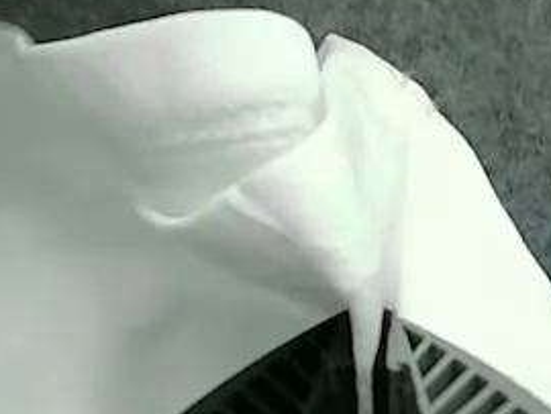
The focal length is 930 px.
Input: Give the 3D distance separating the spot at 356,351 and the spot at 39,325.
A: 8.6 cm B: 5.0 cm C: 1.7 cm D: 2.9 cm
Output: A
Input: Which is further off, the spot at 547,7 or the spot at 366,361?
A: the spot at 547,7 B: the spot at 366,361
Output: A
Input: How far off is the spot at 339,372 from the spot at 366,361?
Output: 1.2 cm
Input: Find the distance between the spot at 356,351 and the camera.
A: 13.5 cm B: 22.3 cm
Output: A
Input: How far from the camera would you say the spot at 339,372 is?
A: 3.7 cm B: 5.5 cm C: 12.4 cm D: 8.3 cm
Output: C
Input: Who's closer to the camera, the spot at 464,135 or the spot at 39,325?
A: the spot at 464,135 B: the spot at 39,325
Output: B
Input: Tell me if the spot at 421,343 is beyond 5 cm from the camera.
A: Yes B: No
Output: A
Input: Give an estimate of the distance between the spot at 547,7 and the spot at 464,135.
A: 4.2 cm B: 6.7 cm
Output: A
